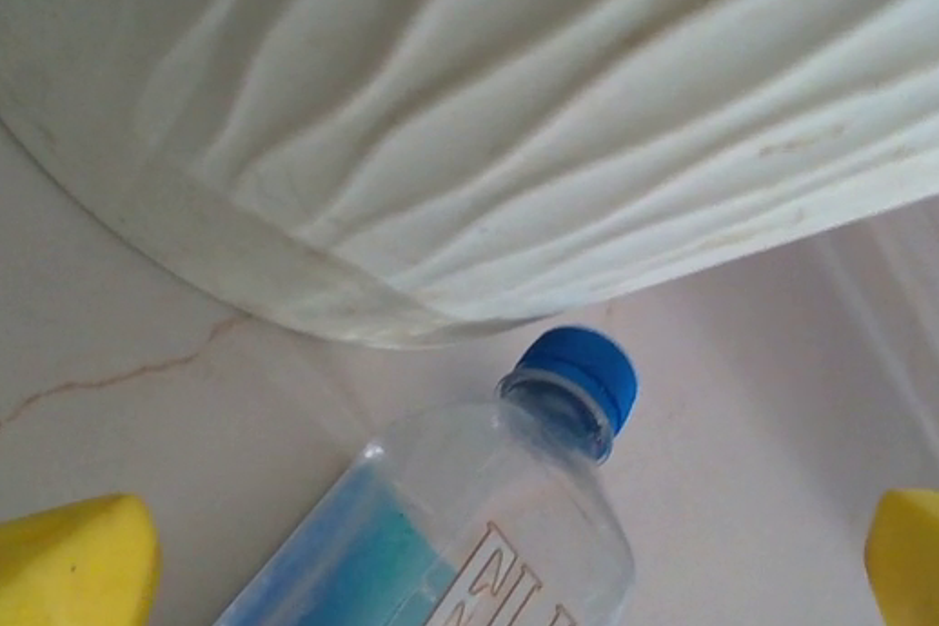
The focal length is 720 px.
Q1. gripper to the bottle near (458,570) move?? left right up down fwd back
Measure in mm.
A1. 8 to the left, 22 down, 13 forward

